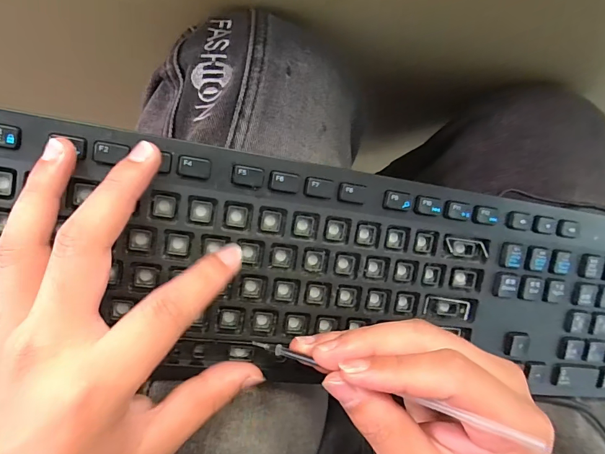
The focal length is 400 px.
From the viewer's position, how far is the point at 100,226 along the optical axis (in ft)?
0.505

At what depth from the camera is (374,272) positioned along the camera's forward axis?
24.2cm

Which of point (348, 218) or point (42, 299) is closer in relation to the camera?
point (42, 299)

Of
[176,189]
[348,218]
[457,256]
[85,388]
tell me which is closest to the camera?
[85,388]

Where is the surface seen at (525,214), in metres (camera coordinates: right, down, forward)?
(0.139, -0.008, 0.263)

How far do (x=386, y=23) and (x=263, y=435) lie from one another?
703mm

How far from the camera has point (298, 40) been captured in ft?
0.787

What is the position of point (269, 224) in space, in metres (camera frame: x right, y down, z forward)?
(-0.019, -0.001, 0.221)

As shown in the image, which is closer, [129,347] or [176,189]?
[129,347]

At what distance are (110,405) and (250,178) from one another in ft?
0.395

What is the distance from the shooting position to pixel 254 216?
21.4cm

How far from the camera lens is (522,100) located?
1.077ft

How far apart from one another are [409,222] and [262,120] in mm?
104

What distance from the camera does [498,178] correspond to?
12.69 inches

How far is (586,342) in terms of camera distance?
0.946 ft

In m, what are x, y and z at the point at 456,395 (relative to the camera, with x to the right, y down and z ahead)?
(0.061, 0.067, 0.166)

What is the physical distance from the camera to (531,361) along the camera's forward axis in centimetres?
28.1

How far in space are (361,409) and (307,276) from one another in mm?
74

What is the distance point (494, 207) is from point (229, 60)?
0.183 m

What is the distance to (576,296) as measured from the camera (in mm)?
282

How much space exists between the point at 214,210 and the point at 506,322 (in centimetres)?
20.4

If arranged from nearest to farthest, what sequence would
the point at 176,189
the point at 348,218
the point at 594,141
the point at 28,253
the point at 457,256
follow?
the point at 28,253 < the point at 176,189 < the point at 348,218 < the point at 457,256 < the point at 594,141

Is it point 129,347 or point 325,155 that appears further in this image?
point 325,155
